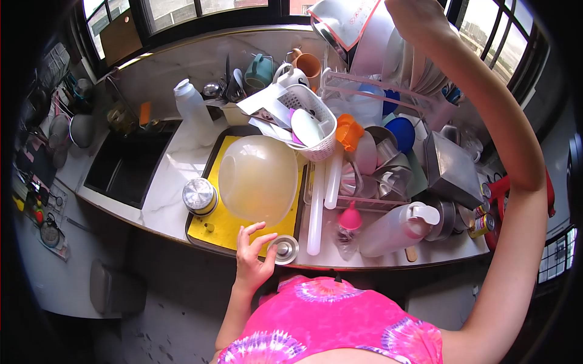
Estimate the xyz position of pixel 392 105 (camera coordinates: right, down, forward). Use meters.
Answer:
(0.328, -0.267, 0.545)

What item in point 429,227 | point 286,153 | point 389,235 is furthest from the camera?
point 286,153

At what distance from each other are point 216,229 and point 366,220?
461mm

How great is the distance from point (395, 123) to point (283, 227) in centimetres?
48.4

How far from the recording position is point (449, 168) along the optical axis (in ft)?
1.219

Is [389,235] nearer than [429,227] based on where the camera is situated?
No

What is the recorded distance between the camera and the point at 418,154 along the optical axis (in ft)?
1.583

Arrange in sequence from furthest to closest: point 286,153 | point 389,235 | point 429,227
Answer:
point 286,153
point 389,235
point 429,227

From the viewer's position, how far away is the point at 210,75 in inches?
22.80

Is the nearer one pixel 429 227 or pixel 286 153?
pixel 429 227

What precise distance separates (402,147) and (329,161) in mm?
239

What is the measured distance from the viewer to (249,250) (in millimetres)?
297

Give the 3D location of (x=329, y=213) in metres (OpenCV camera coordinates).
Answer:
(0.087, 0.086, 0.500)

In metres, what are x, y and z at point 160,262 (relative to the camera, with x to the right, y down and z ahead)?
(-0.916, 0.535, 0.907)

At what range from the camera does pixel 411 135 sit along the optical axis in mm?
463

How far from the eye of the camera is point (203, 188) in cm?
50.0

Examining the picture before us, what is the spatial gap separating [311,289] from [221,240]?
296mm

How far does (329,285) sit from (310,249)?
0.090 metres

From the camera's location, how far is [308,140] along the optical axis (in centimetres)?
38.6

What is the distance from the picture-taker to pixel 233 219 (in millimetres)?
514

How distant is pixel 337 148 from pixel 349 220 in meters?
0.188

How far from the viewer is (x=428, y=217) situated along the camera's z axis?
0.258m
